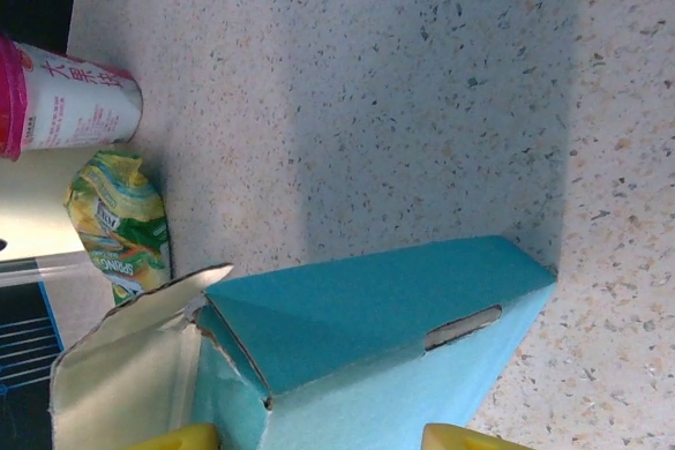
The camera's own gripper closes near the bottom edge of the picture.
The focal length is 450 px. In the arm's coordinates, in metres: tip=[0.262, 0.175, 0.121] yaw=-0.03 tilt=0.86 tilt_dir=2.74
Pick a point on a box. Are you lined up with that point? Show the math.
Box: pixel (360, 347)
Spot straight below the gripper: (322, 449)
Offset right in the picture ≈ 0.007 m
Offset up in the picture ≈ 0.022 m
Picture right, in the arm's axes = (cos(yaw), sin(yaw)) = (cos(-0.03), sin(-0.03)) = (1.000, -0.030)
Picture up, in the arm's axes = (-sin(yaw), cos(yaw)) = (0.030, 1.000)
Move = offset right × picture right + offset up × picture up = 0.007 × (1.000, -0.030) + 0.022 × (0.030, 1.000) = (0.008, 0.022) m
Goal = tip + move = (0.262, 0.175) + (0.008, 0.022) = (0.270, 0.197) m
Distance to move = √(0.008² + 0.022²) = 0.023 m
Lined up (within 0.02 m)? 0.023 ≥ 0.02, so no
